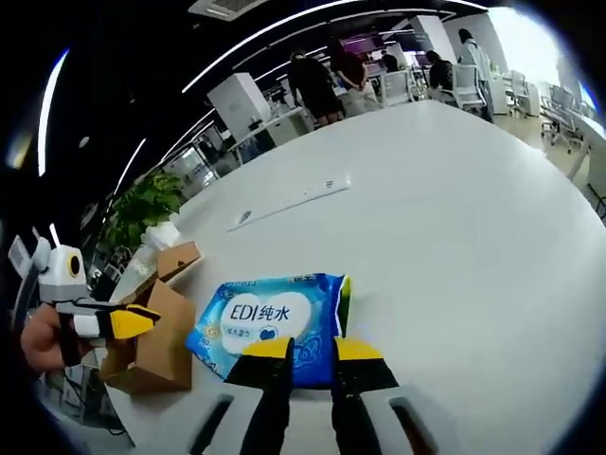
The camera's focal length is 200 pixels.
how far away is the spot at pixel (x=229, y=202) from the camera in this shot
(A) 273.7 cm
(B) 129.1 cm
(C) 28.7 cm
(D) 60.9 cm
(D) 60.9 cm
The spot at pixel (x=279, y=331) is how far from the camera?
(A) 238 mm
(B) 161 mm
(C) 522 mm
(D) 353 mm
(B) 161 mm
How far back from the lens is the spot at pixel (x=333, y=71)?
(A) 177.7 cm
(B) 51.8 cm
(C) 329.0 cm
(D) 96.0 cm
(A) 177.7 cm
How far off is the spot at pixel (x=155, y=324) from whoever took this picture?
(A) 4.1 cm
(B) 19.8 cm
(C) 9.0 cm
(B) 19.8 cm
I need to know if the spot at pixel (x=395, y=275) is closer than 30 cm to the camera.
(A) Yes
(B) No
(A) Yes
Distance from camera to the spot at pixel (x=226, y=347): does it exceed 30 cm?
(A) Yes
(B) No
(B) No
